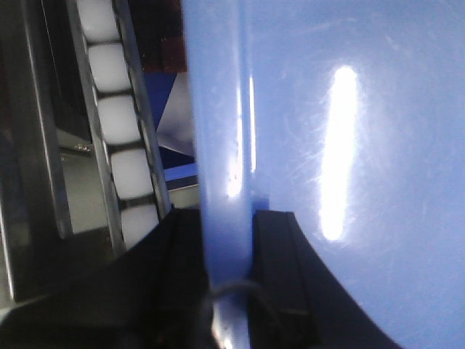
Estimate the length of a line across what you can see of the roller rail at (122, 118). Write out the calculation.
Physical size: about 3.6 cm
Edge pixels: (91, 125), (150, 113)
Size in the image = sqrt((150 - 91)^2 + (125 - 113)^2) = 60 px
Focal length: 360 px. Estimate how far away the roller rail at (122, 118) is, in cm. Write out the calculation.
Distance from the camera = focal length * physical size / size in the image = 360 * 3.6 / 60 = 21.6 cm
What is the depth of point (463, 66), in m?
0.147
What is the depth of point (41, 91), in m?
0.232
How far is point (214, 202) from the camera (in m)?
0.088
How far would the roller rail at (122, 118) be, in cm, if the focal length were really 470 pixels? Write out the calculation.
Distance from the camera = focal length * physical size / size in the image = 470 * 3.6 / 60 = 28.2 cm
